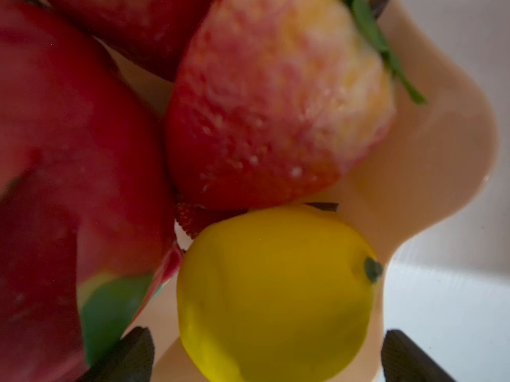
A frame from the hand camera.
1. Taking x to grow rightward, would the offset dx = x_centre - x_object for the peach plate seen at <440, 146> be negative or positive? Answer in JSON.
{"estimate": "negative"}
2. Cutting the print down the middle and keeping only the left piece, would you still have most of the peach plate seen at <440, 146>? Answer in JSON.
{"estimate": "no"}
